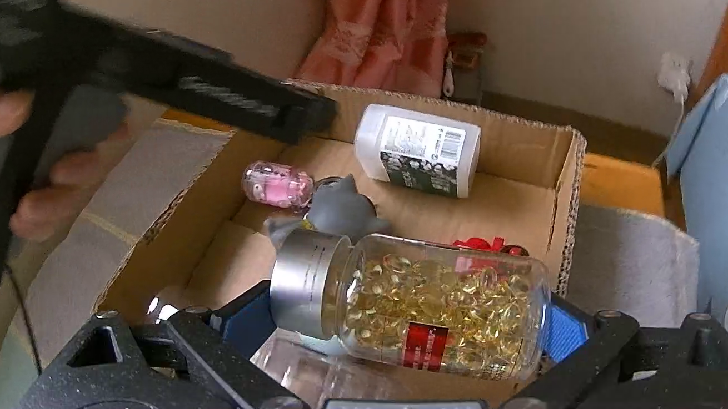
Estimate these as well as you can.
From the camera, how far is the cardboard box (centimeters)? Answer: Somewhere near 29.3 cm.
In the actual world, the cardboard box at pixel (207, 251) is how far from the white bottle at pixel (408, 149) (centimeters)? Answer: I'd say 17.3 cm.
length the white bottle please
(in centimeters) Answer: My estimate is 8.7 cm.
